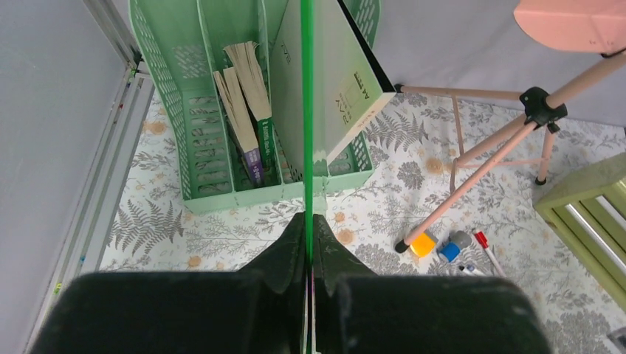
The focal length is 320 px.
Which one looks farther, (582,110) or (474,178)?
(582,110)

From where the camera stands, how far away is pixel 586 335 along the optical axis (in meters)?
0.606

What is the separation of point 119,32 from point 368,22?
1.587 ft

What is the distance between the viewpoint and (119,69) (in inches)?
25.83

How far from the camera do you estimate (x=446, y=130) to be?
710mm

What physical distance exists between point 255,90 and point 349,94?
134mm

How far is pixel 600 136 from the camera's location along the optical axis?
2.511 feet

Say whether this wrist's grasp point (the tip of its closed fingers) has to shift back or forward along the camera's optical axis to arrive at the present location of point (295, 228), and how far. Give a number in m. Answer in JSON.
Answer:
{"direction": "back", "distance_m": 0.031}

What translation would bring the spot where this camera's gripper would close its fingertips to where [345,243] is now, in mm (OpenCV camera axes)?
(61, 101, 450)

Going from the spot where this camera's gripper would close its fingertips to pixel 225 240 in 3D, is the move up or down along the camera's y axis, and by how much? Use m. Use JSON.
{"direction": "down", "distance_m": 0.089}

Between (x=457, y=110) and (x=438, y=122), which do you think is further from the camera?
(x=438, y=122)

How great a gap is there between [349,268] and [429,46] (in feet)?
2.042

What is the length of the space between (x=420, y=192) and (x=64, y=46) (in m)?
0.676

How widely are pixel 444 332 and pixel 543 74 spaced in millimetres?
793

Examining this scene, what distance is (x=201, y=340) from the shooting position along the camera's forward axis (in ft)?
0.097

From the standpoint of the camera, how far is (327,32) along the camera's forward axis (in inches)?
15.86

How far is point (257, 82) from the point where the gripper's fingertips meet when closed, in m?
0.345

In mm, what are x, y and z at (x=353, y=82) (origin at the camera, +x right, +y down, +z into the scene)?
(48, -119, 383)

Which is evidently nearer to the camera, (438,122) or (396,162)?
(396,162)

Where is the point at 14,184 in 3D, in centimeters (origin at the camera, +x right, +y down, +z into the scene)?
(-42.3, 0.5, 44.3)

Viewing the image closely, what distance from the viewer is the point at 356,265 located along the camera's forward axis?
0.086m

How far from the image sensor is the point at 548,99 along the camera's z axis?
426 mm

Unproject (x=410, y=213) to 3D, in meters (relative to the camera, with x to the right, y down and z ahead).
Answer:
(0.191, 0.066, 0.635)

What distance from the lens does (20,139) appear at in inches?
17.34

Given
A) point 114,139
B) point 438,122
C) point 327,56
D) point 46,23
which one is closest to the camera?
point 327,56

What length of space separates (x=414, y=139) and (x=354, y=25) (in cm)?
37.6

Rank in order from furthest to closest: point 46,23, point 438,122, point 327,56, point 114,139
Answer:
point 438,122 > point 114,139 > point 46,23 > point 327,56
